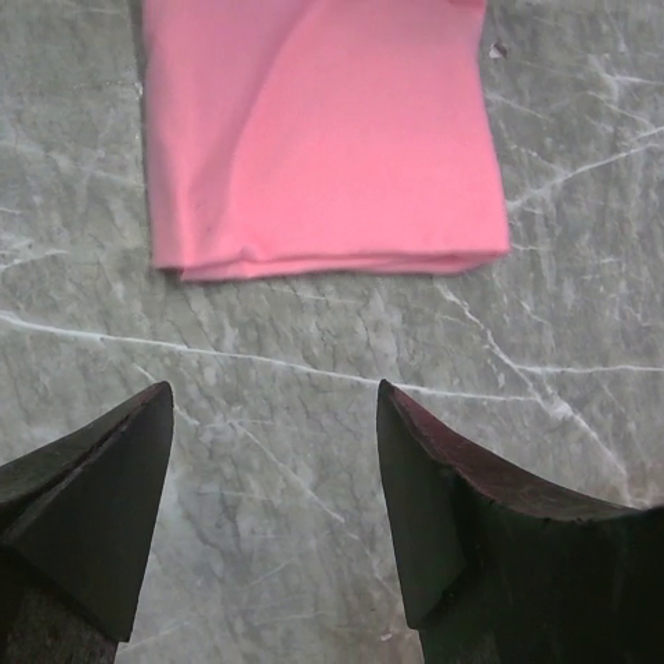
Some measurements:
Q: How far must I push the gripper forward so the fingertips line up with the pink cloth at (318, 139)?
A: 17.3 cm
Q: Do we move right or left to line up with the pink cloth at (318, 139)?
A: right
